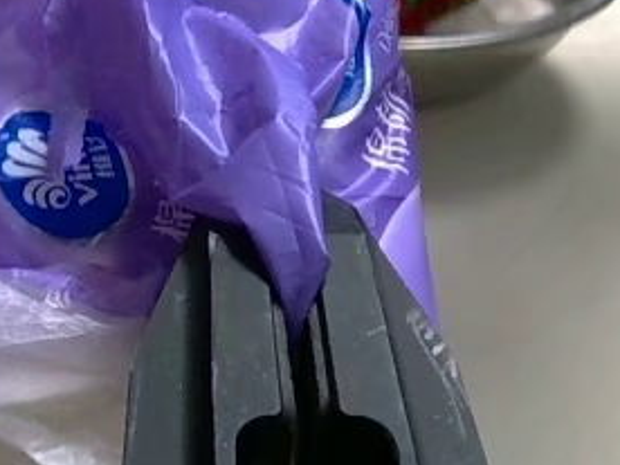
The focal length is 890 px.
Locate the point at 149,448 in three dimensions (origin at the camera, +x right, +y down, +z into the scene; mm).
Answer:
(-13, 18, 74)

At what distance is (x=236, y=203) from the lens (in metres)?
0.104

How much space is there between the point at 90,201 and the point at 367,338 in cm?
6.0

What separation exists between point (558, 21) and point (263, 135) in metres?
0.222

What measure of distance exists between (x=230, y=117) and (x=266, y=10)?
2.4 cm

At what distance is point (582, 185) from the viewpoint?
30.7 cm

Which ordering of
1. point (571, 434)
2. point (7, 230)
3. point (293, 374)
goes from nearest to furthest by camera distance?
point (293, 374) < point (7, 230) < point (571, 434)

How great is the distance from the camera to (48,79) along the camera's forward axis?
13.5cm

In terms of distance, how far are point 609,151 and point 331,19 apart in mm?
212

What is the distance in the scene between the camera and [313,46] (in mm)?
133

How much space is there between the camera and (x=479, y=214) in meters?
0.290

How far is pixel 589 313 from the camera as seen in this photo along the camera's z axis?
26.2 cm

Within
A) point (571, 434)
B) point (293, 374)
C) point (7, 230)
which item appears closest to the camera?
point (293, 374)

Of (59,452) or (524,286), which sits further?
(524,286)

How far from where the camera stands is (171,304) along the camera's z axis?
0.092 metres

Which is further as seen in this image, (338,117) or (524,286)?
(524,286)

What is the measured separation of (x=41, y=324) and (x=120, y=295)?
1.2 cm

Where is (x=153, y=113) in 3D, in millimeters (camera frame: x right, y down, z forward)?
(-21, -16, 119)

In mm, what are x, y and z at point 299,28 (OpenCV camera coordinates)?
(-2, -31, 133)

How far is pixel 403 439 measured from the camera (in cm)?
7.6

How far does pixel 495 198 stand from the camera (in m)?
0.297
